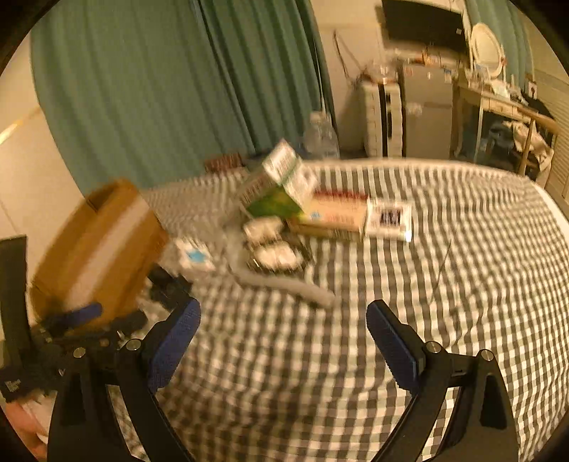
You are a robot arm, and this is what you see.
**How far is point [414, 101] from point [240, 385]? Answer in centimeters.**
Roughly 163.2 centimeters in a straight line.

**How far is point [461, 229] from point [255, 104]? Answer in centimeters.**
Roughly 197.0 centimeters in a straight line.

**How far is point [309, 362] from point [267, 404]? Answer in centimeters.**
Roughly 6.0 centimeters in a straight line.

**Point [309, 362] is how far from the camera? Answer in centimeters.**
Point [309, 362] sits about 18.9 centimeters away.

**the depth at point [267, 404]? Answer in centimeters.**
It's 16.5 centimeters away.

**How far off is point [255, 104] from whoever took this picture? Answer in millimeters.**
Approximately 1711 millimeters.

